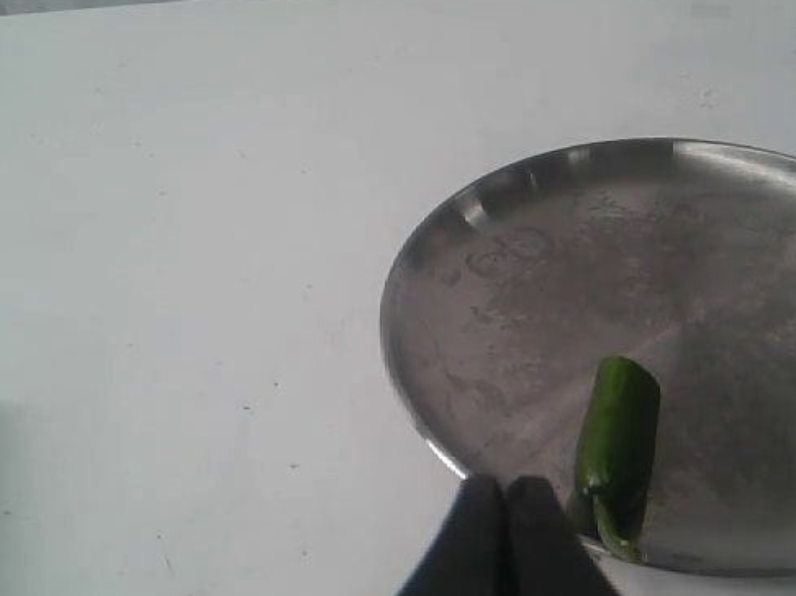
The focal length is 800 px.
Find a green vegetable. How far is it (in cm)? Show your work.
Location: (618, 434)
Edges: (576, 452), (653, 461)
Apparent span = sqrt((653 - 576)^2 + (461 - 452)^2) = 78 px
Actual span: about 2.5 cm
Distance from the camera = focal length * actual span / apparent span = 800 * 2.5 / 78 = 25.6 cm
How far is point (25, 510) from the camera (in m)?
0.28
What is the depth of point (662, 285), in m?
0.36
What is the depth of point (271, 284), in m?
0.37
